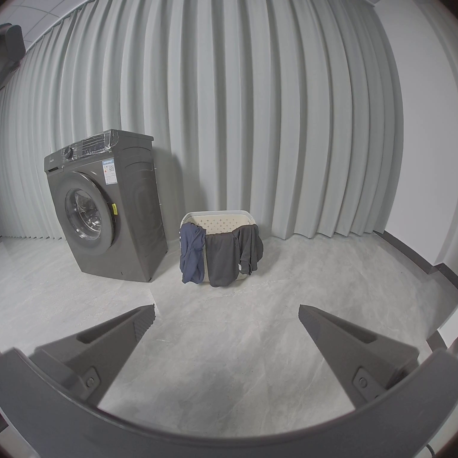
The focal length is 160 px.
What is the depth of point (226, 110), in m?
0.932
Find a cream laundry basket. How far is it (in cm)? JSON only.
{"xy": [213, 221], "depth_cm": 97.7}
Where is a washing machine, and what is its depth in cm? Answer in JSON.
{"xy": [102, 182], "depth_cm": 59.2}
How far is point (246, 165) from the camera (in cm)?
106.0
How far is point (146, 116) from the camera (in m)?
0.911
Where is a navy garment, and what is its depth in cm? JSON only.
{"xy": [191, 237], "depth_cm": 69.5}
